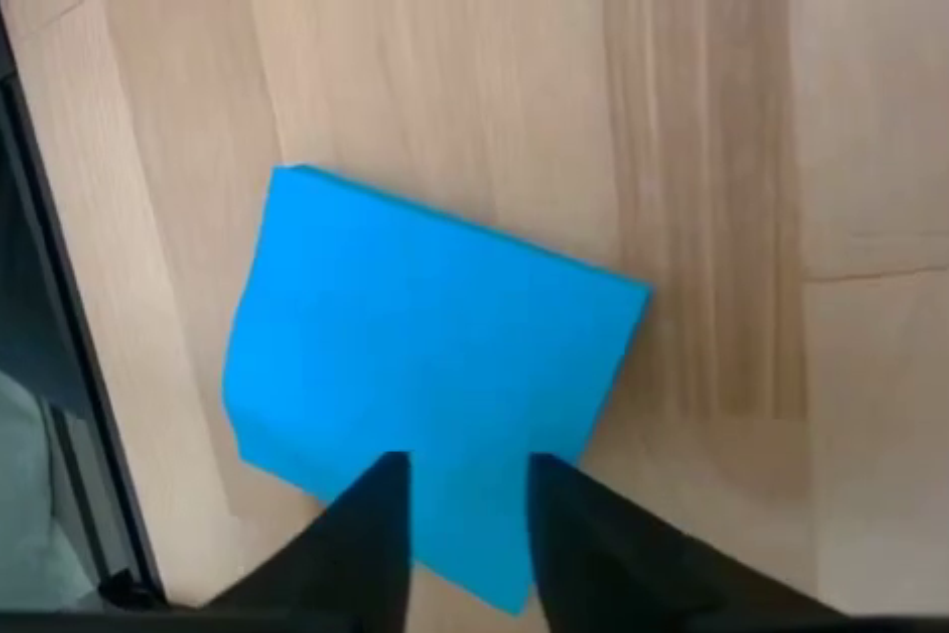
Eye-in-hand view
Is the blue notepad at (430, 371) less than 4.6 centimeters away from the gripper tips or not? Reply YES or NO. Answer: YES.
